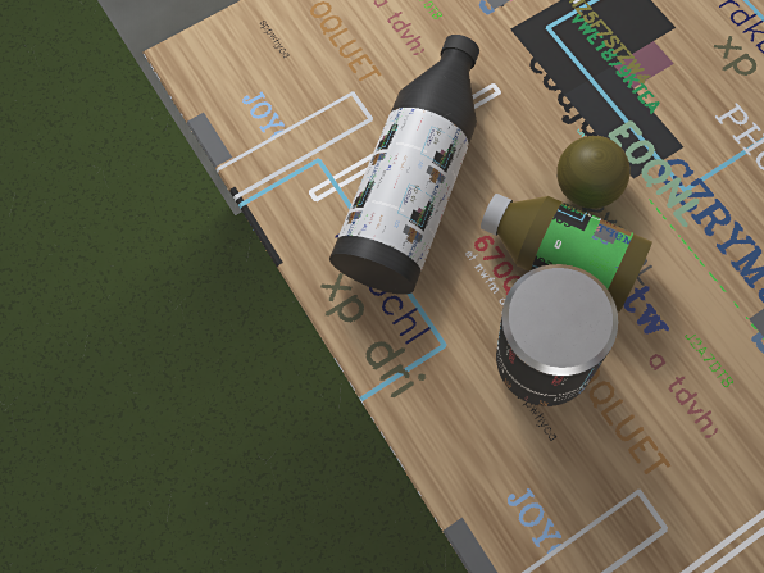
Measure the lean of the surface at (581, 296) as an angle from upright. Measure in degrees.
90

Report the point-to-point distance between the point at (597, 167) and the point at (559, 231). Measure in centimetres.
6.2

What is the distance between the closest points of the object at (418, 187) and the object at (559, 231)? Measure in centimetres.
3.1

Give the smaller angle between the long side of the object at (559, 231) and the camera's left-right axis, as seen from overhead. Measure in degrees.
28

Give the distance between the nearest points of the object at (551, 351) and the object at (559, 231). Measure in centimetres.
1.3

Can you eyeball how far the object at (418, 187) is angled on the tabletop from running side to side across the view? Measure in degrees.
69

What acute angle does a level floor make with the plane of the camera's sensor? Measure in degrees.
20

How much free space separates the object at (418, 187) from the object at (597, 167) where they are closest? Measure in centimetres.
7.1

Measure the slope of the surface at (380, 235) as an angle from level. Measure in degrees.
4

